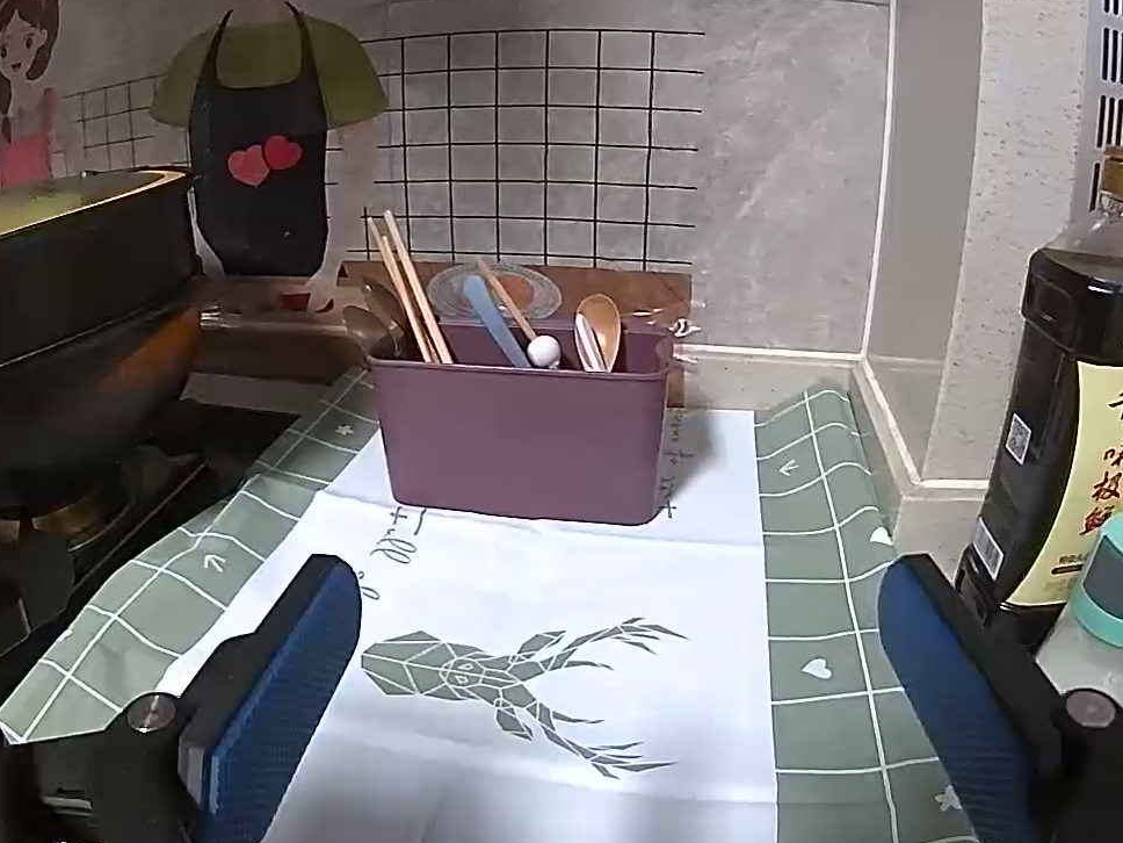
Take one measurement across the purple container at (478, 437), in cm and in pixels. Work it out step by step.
Physical size ≈ 17.8 cm
Opposite edges: (378, 406), (661, 425)
Size in the image = √((661 - 378)² + (425 - 406)²) = 284 px
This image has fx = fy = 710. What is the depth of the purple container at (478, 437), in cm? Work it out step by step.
Depth = focal length · physical size / size in the image = 710 · 17.8 / 284 = 44.5 cm
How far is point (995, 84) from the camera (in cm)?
30.6
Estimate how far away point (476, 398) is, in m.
0.421
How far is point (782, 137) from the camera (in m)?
0.516
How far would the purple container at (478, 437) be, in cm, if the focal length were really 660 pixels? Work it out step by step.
Depth = focal length · physical size / size in the image = 660 · 17.8 / 284 = 41.4 cm
